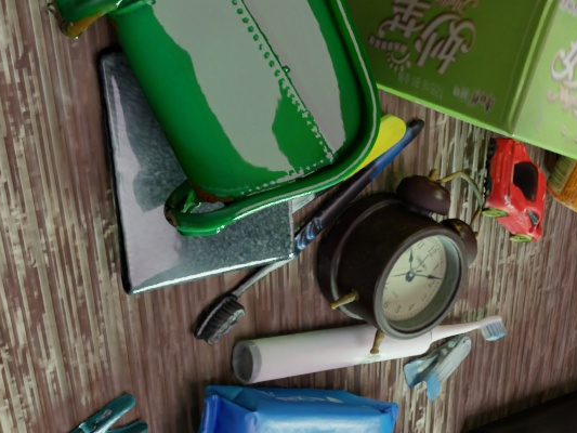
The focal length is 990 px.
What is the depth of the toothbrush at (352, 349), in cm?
66.2
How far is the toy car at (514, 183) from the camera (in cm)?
65.2
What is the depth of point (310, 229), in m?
0.578
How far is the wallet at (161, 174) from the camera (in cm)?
50.6
